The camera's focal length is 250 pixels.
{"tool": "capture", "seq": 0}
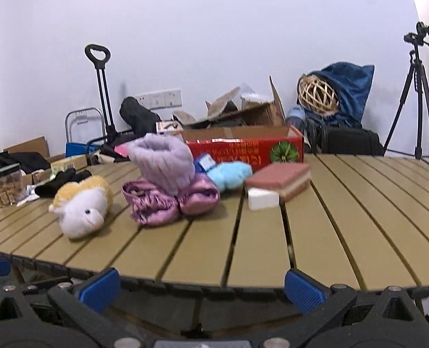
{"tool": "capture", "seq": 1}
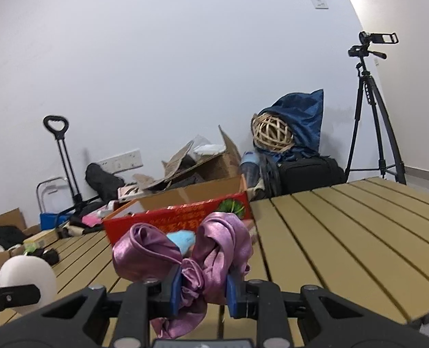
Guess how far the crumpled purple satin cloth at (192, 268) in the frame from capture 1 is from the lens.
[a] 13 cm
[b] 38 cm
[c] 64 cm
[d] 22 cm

[a] 13 cm

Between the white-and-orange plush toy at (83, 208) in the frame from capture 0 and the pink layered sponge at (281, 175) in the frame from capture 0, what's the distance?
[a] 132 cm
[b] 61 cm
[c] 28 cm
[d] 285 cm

[c] 28 cm

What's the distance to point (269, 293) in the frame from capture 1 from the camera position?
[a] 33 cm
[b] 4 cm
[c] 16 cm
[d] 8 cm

[d] 8 cm

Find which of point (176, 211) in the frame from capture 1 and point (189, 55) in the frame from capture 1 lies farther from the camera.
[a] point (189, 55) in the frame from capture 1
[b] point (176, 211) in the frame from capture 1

[a] point (189, 55) in the frame from capture 1

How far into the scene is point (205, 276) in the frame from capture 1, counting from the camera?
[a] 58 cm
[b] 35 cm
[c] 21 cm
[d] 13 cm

[d] 13 cm

